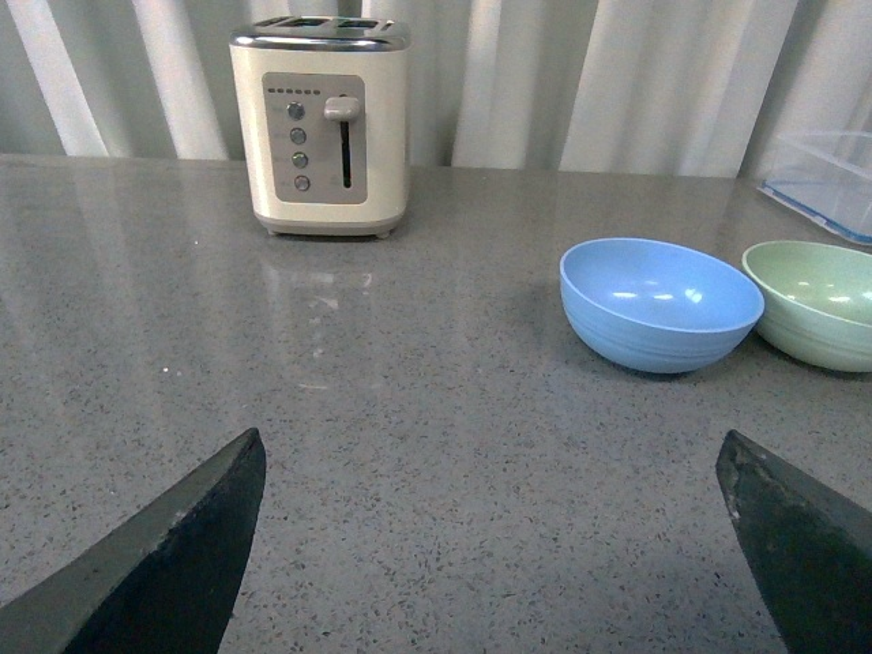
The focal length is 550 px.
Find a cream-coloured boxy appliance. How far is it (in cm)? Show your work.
Pixel: (322, 82)
Edge pixels: (242, 125), (408, 126)
Apparent size = sqrt((408 - 242)**2 + (126 - 125)**2) = 166 px
True size ~ 14.7 cm
Distance from the camera = focal length * true size / apparent size = 550 * 14.7 / 166 = 48.7 cm
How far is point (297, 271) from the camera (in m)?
0.484
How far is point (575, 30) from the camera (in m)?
0.696
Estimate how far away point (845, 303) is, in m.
0.427
